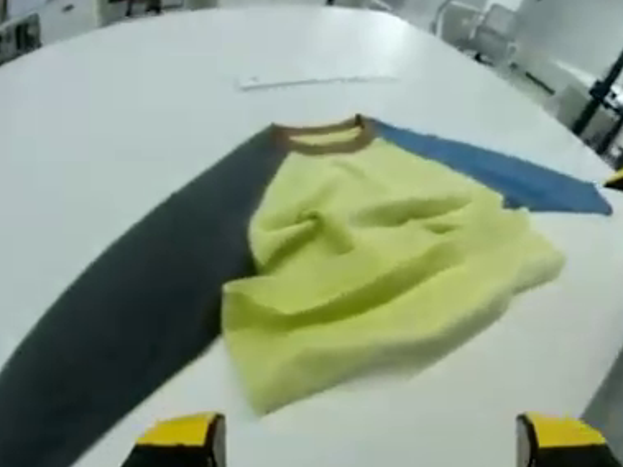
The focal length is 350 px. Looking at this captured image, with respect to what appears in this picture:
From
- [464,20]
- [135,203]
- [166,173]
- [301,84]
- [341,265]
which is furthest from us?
[464,20]

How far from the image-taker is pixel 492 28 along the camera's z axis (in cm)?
283.2

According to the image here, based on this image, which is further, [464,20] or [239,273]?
[464,20]

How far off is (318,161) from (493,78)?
0.72m

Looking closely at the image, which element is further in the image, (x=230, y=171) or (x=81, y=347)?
(x=230, y=171)

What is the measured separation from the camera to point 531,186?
1.396 ft

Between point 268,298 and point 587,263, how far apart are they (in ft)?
1.28

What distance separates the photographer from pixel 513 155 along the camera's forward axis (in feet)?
1.58

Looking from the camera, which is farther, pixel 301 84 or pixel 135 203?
pixel 301 84

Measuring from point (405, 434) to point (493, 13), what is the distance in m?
4.15

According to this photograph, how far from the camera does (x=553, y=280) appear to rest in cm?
30.9

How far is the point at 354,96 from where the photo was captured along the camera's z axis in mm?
512

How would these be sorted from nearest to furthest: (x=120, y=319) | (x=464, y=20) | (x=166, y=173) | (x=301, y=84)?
(x=120, y=319) → (x=166, y=173) → (x=301, y=84) → (x=464, y=20)

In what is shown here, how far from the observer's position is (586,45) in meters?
2.92

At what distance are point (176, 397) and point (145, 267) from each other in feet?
0.35

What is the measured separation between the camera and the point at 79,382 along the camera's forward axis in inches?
7.28

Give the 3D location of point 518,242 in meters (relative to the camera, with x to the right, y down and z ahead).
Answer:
(0.208, 0.005, 0.309)

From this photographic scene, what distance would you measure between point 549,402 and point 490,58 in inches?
143.24

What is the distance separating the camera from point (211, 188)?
0.32 metres

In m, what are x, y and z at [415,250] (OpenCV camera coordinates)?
(0.086, 0.014, 0.282)

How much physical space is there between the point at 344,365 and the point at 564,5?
17.214 ft

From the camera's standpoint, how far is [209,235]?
28.3 centimetres

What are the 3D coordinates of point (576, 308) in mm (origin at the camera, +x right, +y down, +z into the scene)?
(278, 74, 286)
